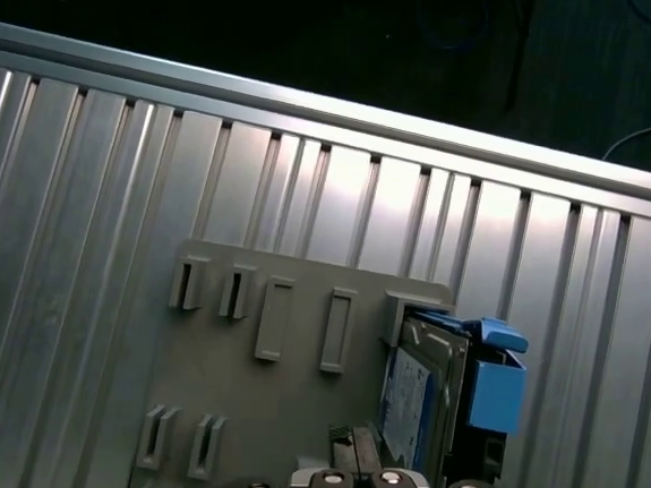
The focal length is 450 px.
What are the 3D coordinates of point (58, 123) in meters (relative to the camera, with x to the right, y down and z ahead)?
(-0.208, -0.093, 0.339)

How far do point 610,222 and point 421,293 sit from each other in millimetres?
159

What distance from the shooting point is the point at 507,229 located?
0.346 metres

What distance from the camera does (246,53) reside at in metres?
1.140

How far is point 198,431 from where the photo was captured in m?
0.304

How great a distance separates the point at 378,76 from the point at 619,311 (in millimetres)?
937

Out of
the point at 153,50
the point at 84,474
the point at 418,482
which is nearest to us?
the point at 418,482

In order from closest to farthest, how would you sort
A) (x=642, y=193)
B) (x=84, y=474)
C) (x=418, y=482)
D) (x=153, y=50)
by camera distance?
(x=418, y=482), (x=84, y=474), (x=642, y=193), (x=153, y=50)

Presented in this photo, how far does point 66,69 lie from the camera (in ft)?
1.127

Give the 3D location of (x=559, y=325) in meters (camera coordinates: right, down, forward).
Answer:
(0.178, 0.062, 0.342)

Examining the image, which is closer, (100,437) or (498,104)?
(100,437)

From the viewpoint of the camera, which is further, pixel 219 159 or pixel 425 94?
pixel 425 94

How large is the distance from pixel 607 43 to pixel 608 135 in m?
0.250

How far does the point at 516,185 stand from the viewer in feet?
1.144

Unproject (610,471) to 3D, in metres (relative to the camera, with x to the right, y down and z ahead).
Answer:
(0.212, 0.169, 0.335)

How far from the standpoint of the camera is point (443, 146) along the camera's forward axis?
350mm

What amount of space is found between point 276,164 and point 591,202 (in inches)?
9.66

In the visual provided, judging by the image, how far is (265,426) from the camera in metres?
0.324

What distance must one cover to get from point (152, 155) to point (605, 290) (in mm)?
363

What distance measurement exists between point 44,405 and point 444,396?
29.6 cm

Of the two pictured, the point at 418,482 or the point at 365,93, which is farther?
the point at 365,93

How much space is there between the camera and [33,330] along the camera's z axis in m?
0.329

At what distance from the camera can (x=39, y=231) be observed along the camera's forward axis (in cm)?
33.4
